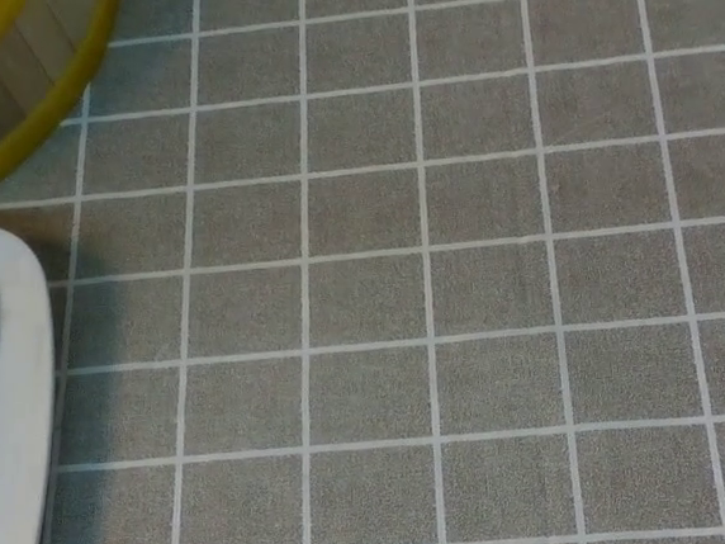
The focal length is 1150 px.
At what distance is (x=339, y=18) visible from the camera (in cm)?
50.6

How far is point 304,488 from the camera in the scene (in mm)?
405

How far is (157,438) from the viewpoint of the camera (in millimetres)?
425

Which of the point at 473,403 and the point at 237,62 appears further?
the point at 237,62

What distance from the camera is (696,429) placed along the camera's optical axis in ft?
1.28

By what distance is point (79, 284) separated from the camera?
46.4 centimetres

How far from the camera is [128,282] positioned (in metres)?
0.46

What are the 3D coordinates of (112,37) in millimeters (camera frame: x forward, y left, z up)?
(522, 111, 104)

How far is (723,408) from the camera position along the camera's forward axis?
39.3cm

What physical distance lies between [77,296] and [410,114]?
0.502 ft

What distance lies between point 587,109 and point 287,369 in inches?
6.24

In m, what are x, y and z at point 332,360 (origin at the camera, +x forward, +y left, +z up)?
(0.428, 0.011, -0.033)

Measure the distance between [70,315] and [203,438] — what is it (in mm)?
80

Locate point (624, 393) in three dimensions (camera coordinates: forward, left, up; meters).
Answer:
(0.402, -0.092, -0.043)

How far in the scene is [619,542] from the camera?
0.38 m

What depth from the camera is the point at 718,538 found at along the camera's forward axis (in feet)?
1.22

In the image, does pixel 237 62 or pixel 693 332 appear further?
pixel 237 62

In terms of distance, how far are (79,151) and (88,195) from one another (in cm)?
2.3

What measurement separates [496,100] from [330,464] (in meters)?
0.17

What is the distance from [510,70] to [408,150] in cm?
5.4
